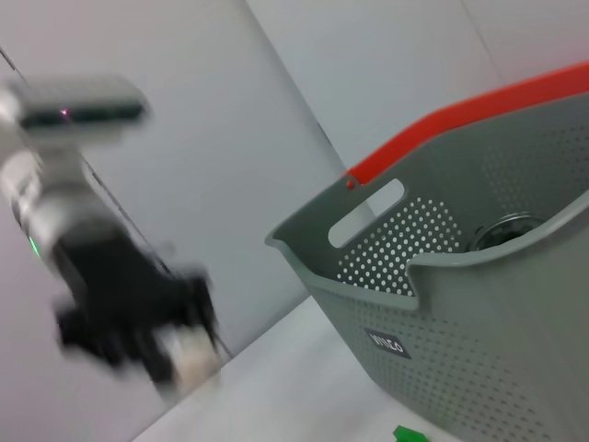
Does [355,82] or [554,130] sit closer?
[554,130]

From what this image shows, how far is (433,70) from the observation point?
0.658 m

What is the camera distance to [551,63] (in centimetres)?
52.5

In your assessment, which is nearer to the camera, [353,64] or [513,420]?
[513,420]

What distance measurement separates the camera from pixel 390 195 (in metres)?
0.888

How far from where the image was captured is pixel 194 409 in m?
0.788

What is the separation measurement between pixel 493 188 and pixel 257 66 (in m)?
0.442

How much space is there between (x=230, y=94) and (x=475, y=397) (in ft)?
2.051

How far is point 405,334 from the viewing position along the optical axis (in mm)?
388

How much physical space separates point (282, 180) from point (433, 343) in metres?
0.564

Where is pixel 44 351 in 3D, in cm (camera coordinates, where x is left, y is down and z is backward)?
(34.5, 17.1, -76.1)

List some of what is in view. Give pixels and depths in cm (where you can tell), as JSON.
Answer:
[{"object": "cup", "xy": [190, 362]}, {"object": "red handle", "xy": [461, 116], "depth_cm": 58.5}]

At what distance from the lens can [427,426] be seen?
48.2cm

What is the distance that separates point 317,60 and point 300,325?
0.394 m

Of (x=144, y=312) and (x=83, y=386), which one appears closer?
(x=144, y=312)

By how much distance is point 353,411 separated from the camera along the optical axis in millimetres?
564

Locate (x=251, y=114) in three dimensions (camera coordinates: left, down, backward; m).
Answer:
(0.076, -0.173, -0.876)

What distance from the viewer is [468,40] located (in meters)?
0.593
